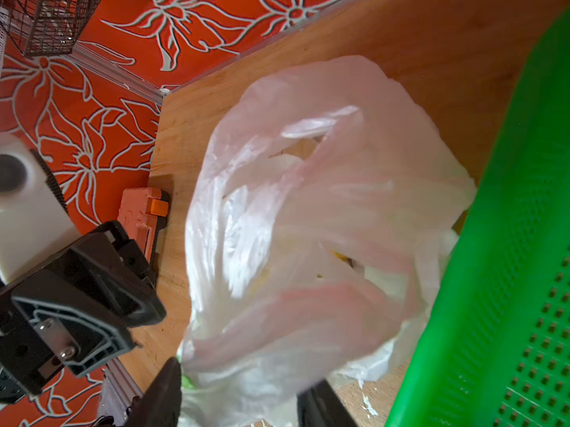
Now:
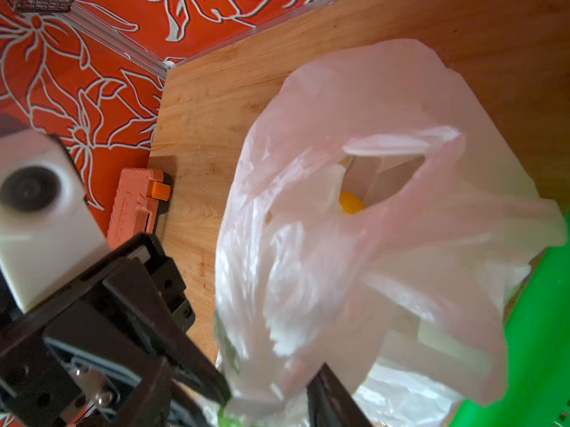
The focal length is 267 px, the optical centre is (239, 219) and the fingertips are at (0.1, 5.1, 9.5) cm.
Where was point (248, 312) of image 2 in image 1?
[209, 272]
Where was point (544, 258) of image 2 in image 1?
[465, 226]
